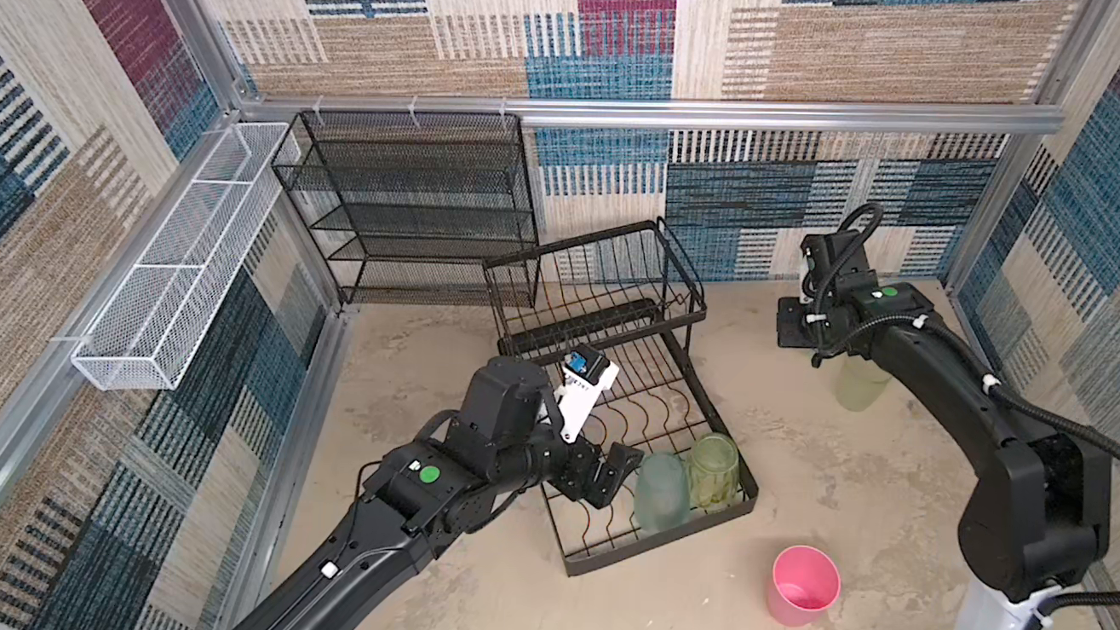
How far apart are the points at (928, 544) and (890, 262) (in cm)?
56.3
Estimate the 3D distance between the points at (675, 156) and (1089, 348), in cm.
67.4
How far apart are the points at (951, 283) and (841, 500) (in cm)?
55.8
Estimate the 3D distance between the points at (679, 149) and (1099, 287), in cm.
64.0
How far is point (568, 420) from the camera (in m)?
0.66
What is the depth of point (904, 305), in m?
0.65
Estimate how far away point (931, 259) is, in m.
1.25
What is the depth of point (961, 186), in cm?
111.6
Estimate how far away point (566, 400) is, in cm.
62.9
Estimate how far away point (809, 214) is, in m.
1.17
